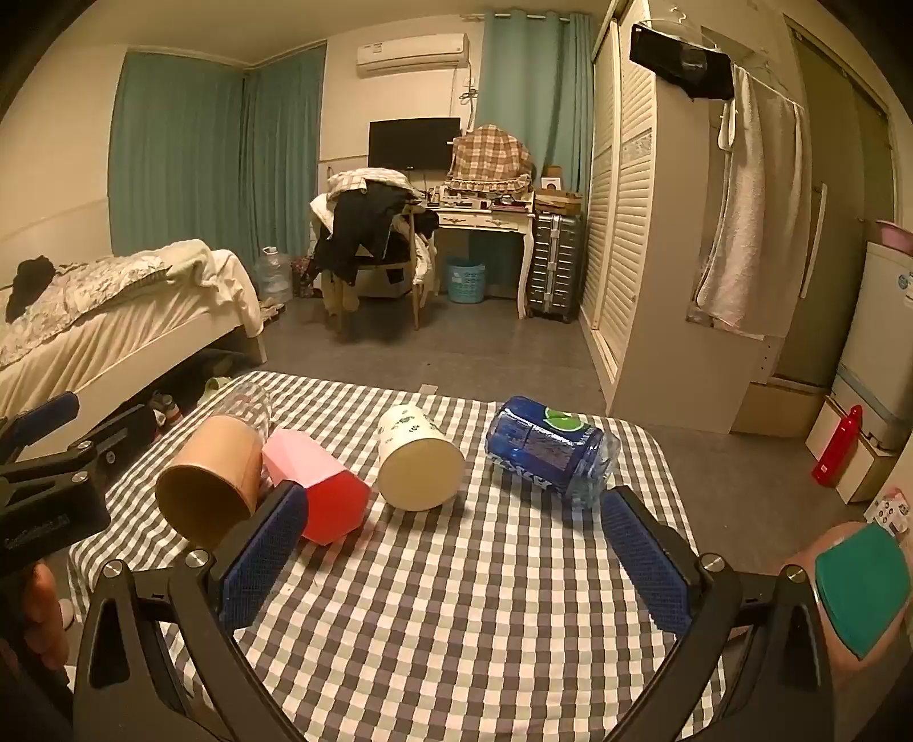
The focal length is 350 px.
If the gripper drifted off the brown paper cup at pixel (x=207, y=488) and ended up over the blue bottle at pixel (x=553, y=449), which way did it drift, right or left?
Right
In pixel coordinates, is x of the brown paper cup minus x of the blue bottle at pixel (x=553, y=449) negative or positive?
Negative
